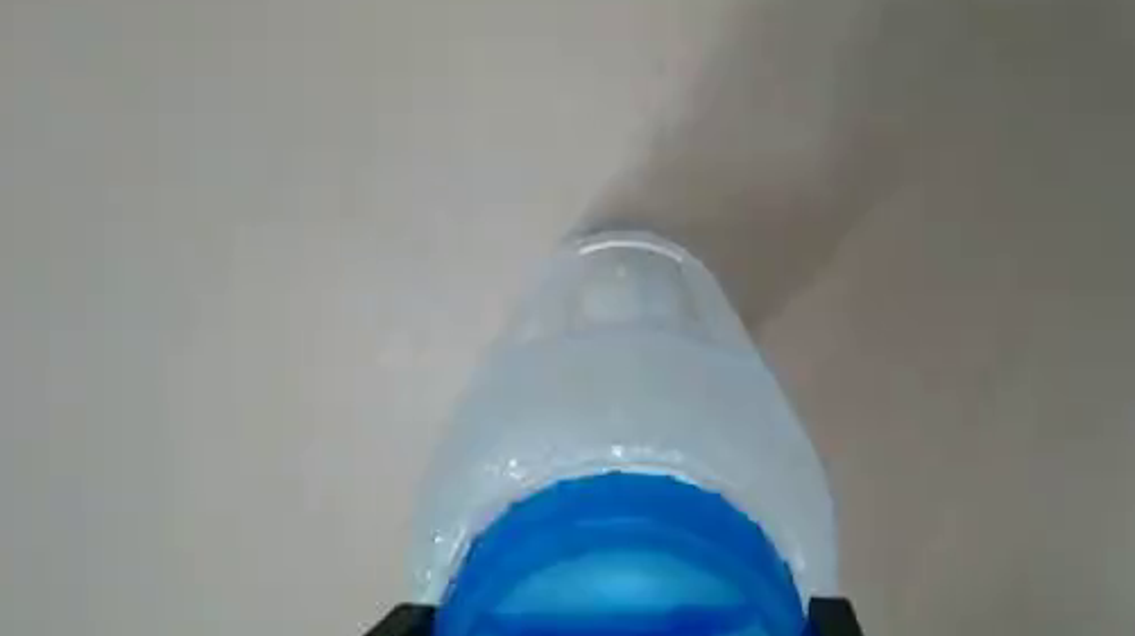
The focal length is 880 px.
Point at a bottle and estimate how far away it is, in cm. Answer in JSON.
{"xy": [628, 523], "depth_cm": 13.5}
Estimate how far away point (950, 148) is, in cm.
37.9
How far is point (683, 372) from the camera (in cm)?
17.7
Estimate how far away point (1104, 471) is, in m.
0.407
